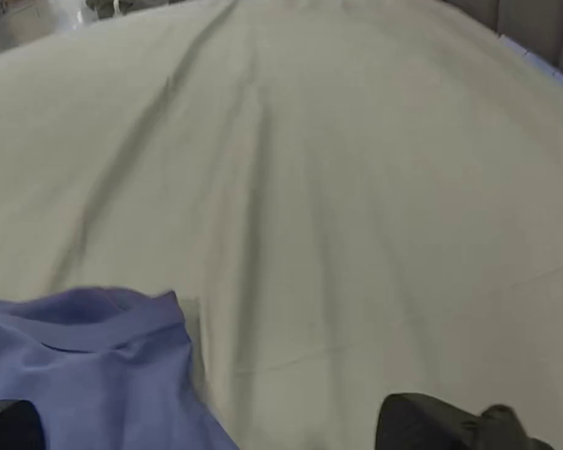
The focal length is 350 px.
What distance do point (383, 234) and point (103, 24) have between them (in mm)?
735

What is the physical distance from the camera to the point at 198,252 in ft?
0.655

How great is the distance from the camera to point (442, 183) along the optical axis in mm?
251

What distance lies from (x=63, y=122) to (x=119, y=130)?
0.277 feet

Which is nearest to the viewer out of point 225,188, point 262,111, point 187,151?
point 225,188

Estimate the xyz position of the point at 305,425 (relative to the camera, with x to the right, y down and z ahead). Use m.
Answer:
(0.014, 0.087, 0.139)

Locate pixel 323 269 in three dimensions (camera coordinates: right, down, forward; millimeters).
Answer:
(24, 25, 196)

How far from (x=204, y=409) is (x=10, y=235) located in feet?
0.631

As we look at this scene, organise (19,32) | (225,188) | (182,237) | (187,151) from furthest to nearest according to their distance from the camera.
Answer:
(19,32) > (187,151) > (225,188) > (182,237)

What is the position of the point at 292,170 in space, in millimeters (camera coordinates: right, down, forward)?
(9, -39, 252)

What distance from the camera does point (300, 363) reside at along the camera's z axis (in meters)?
0.159

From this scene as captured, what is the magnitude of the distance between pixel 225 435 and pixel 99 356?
6.8 centimetres

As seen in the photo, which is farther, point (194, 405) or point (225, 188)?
point (225, 188)

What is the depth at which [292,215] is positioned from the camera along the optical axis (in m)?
0.223

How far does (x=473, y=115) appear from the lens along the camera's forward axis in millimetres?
325

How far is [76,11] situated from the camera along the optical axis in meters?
3.010

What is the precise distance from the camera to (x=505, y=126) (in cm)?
31.6

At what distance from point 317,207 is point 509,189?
0.542ft

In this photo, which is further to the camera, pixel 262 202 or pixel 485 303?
pixel 262 202

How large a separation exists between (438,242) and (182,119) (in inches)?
9.16

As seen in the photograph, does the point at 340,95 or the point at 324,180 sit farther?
the point at 340,95

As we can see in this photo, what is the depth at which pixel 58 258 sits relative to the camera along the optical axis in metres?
0.191

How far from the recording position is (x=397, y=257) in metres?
0.204
